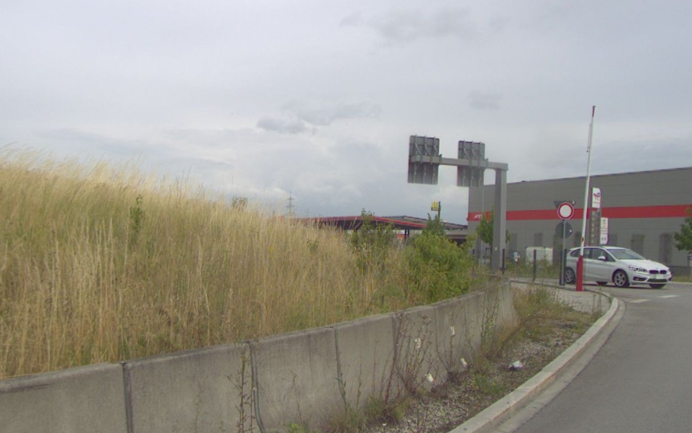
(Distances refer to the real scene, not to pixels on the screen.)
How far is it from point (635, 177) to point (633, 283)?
128 ft

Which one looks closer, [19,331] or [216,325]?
[19,331]

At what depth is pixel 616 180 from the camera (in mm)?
60702

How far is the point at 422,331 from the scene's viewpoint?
6069mm

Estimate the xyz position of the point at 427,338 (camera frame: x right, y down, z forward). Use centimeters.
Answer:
(82, 121, 622)

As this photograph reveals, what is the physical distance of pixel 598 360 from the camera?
26.0 feet

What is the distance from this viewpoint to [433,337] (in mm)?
6312

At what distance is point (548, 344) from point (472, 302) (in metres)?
2.19

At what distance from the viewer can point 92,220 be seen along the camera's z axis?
7.88 metres

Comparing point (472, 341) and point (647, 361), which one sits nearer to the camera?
point (472, 341)

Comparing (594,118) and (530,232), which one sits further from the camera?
(530,232)

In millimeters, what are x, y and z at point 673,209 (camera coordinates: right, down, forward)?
(27773, -438, 56356)

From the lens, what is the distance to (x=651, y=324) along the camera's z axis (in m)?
11.4

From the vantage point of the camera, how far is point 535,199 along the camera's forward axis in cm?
6801

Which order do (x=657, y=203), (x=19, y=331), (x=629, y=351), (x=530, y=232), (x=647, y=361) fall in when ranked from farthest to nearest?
(x=530, y=232) > (x=657, y=203) > (x=629, y=351) > (x=647, y=361) > (x=19, y=331)

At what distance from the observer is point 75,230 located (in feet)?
23.8

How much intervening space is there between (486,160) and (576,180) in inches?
1023

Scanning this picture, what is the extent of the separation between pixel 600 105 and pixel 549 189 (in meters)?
47.3

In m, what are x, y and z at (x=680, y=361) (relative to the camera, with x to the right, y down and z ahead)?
(4.07, 1.74, 7.97)

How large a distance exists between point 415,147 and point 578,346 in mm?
32070

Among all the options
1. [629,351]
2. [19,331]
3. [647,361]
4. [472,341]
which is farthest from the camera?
[629,351]

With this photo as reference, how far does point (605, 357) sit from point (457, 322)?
2392mm

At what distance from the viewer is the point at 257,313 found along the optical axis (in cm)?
558
